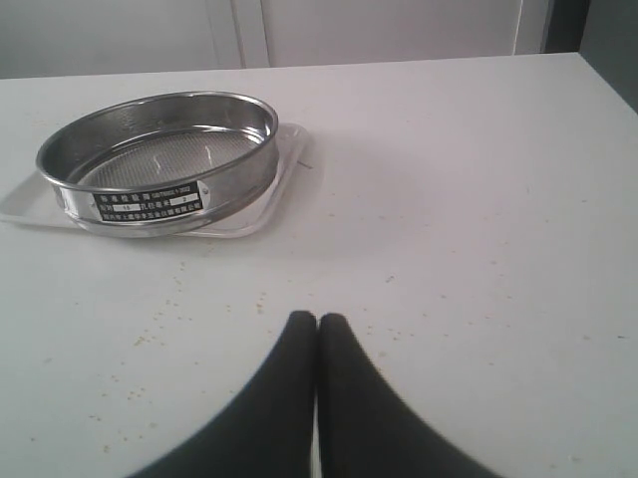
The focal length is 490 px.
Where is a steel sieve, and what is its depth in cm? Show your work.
Location: (150, 194)
Edges: (51, 183), (276, 146)
Size in the image = √((276 − 51)² + (183 − 146)²) = 228 px
True size ≈ 18.2 cm
Depth = focal length × true size / size in the image = 490 × 18.2 / 228 = 39.1 cm
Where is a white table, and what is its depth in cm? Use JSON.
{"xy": [450, 249], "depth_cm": 36.8}
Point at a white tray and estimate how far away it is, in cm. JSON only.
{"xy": [283, 164], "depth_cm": 47.8}
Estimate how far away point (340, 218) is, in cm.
41.2
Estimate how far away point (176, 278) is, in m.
0.370
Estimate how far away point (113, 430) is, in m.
0.274
